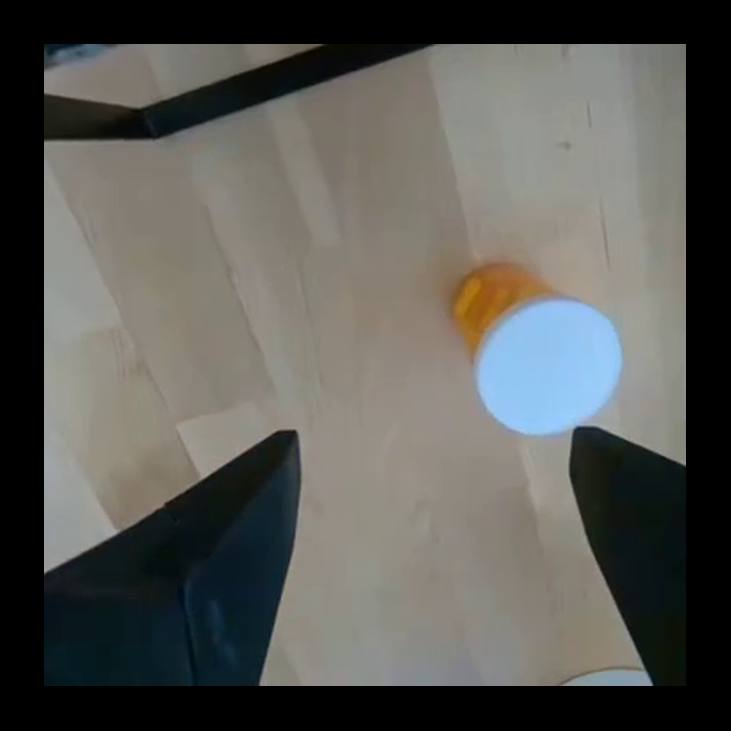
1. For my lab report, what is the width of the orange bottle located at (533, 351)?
roughly 0.041 m
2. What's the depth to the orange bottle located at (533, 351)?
Approximately 0.173 m.
